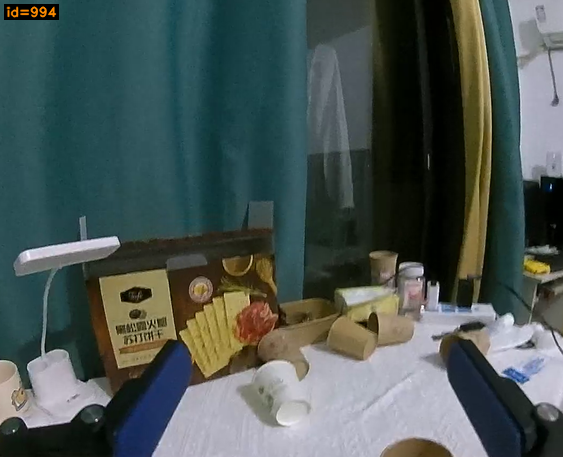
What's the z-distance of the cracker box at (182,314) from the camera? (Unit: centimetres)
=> around 51.0 cm
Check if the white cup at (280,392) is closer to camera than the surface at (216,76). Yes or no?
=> yes
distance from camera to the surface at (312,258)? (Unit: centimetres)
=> around 148.9 cm
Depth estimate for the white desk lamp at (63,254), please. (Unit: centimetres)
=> around 32.6 cm
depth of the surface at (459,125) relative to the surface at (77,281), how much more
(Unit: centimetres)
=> around 59.6 cm
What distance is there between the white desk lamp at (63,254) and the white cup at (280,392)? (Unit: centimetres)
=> around 33.8 cm
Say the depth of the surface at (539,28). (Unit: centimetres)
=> around 141.1 cm
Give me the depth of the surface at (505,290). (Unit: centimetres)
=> around 104.4 cm
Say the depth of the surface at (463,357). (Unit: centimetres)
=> around 8.8 cm
